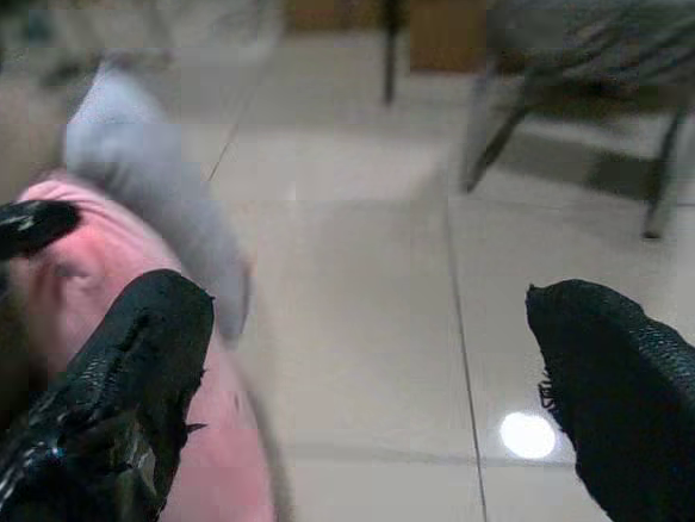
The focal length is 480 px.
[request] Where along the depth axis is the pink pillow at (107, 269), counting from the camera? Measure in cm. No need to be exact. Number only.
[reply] 46
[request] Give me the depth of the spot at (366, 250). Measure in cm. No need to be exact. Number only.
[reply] 94
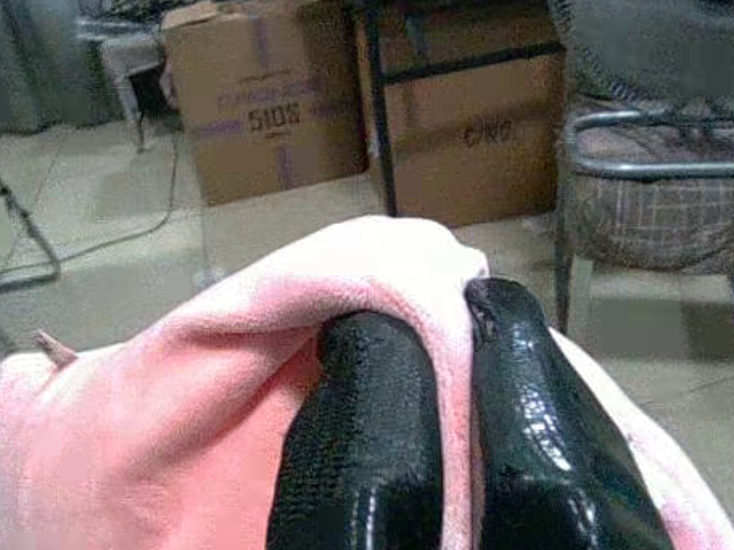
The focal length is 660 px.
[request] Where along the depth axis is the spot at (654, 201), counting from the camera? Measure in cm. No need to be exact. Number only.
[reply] 89
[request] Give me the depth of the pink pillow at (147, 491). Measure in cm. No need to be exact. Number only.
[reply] 11
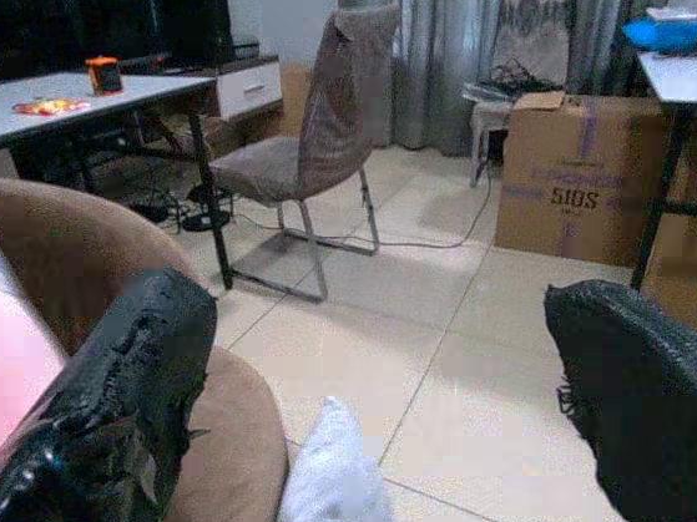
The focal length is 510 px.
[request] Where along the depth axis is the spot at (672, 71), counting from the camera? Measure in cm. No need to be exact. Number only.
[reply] 122
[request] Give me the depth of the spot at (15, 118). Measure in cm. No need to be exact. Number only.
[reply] 110
